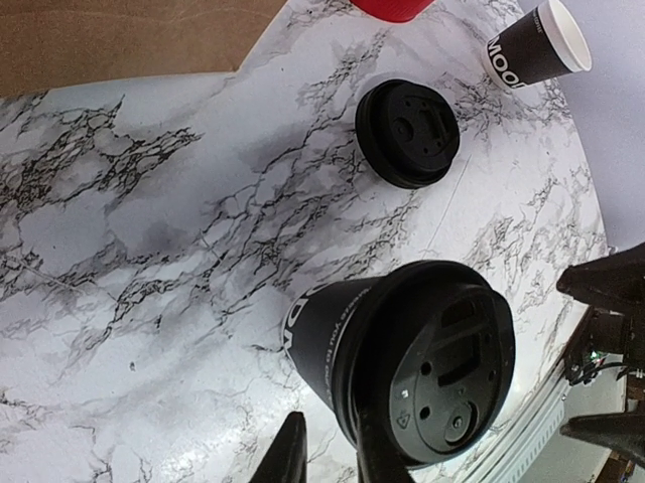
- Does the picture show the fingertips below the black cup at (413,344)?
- Yes
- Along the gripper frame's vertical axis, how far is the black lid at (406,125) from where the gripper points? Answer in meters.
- Up 0.07 m
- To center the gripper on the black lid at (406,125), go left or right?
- Right
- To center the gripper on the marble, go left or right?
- Left
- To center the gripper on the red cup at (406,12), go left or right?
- Right
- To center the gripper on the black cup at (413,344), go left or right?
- Right
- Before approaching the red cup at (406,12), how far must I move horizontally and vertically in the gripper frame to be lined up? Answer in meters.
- Right 0.07 m, then up 0.18 m
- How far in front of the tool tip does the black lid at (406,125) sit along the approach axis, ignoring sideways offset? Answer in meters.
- 0.19 m
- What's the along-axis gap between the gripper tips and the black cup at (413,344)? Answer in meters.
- 0.02 m
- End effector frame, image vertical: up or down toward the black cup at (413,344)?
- Up
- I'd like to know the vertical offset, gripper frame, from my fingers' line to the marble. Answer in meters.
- Up 0.03 m
